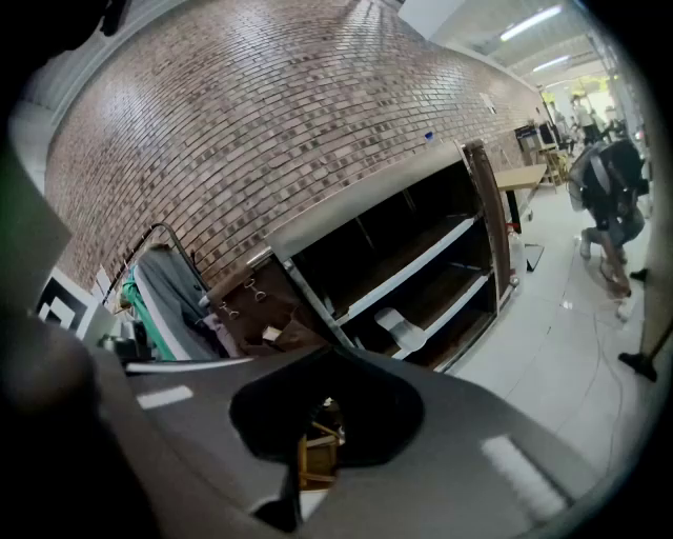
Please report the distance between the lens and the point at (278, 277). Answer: 41.3 cm
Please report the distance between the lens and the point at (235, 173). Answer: 73.1 cm
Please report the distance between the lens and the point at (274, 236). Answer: 36.5 cm
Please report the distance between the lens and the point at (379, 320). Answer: 76.6 cm
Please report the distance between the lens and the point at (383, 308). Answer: 82.0 cm
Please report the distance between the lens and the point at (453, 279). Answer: 72.5 cm
